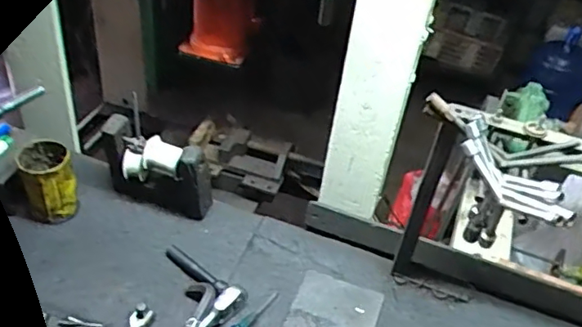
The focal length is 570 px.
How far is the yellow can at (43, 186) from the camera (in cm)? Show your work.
Endpoints: (38, 140), (58, 223)
True size ≈ 13.4 cm
Size in pixels = √((58 − 38)² + (223 − 140)²) = 85 px
Distance = focal length × true size ÷ size in pixels = 570 × 13.4 ÷ 85 = 89.9 cm
